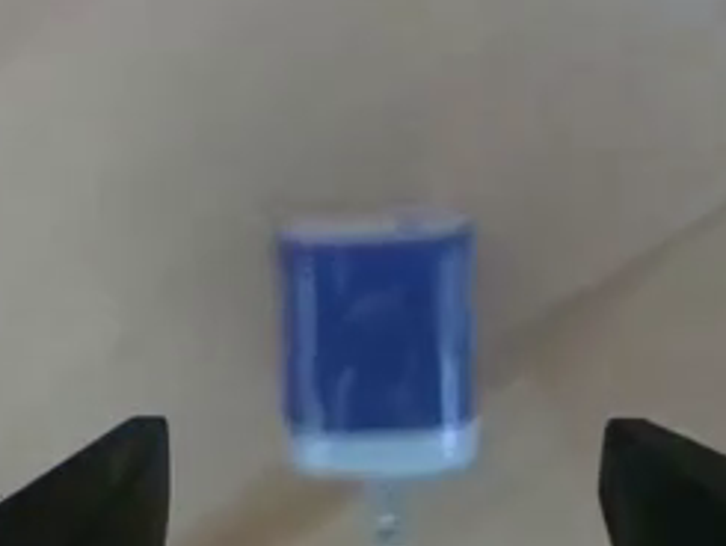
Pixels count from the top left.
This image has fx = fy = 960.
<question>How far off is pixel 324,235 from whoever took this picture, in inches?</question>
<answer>Roughly 5.3 in.</answer>
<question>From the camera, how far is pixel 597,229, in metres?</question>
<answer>That's 0.156 m.</answer>
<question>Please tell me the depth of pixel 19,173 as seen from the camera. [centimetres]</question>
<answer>Somewhere near 15.9 cm.</answer>
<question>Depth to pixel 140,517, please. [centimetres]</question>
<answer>Looks like 9.0 cm.</answer>
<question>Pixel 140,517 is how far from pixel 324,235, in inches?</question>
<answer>My estimate is 2.2 in.</answer>
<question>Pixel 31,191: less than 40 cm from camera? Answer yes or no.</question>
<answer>yes</answer>
